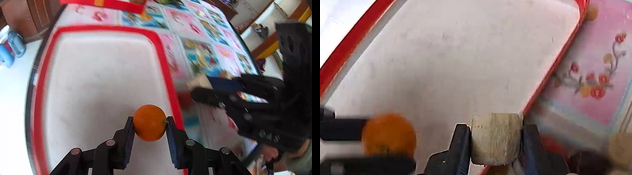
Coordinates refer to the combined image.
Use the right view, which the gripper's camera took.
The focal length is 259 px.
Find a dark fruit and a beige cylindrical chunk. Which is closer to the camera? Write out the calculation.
Dark fruit: at (586, 165), depth ≈ 15.1 cm
Beige cylindrical chunk: at (497, 138), depth ≈ 10.9 cm
Depths: 10.9 < 15.1
Answer: beige cylindrical chunk
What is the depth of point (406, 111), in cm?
22.4
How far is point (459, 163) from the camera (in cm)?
8.7
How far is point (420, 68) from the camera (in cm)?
24.2
